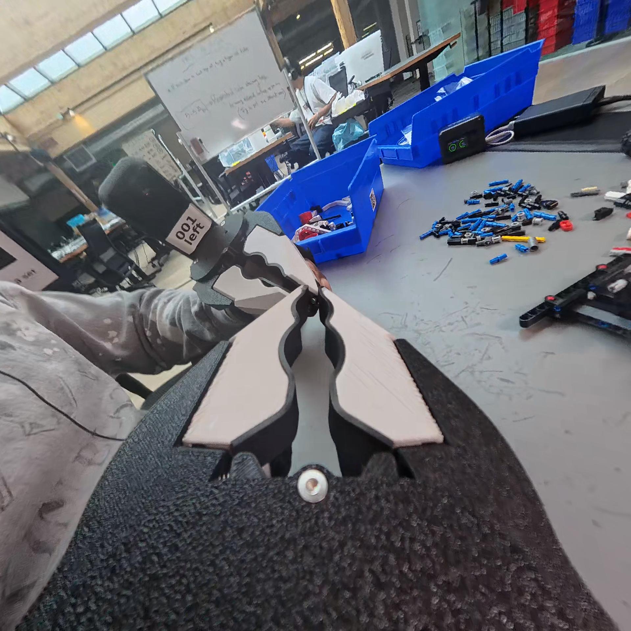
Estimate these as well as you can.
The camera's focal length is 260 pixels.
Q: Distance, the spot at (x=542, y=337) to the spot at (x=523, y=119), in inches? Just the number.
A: 18.9
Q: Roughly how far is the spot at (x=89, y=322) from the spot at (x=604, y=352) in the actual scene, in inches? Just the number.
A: 20.8
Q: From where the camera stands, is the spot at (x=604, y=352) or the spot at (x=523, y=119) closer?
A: spot at (x=604, y=352)
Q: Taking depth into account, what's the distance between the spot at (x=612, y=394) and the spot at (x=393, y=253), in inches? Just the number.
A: 10.6
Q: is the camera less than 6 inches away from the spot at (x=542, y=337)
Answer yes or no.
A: No.
